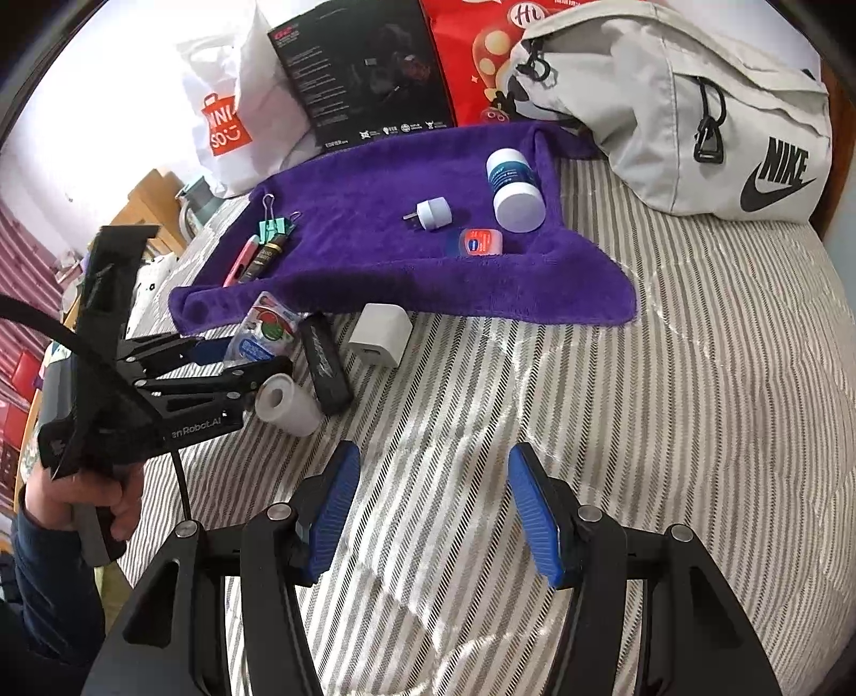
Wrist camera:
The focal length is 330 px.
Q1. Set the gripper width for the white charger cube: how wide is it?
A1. about 32 millimeters

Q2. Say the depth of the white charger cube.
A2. about 178 millimeters

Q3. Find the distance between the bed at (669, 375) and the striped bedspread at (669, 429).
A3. about 31 millimeters

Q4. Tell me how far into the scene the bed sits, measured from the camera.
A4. about 148 millimeters

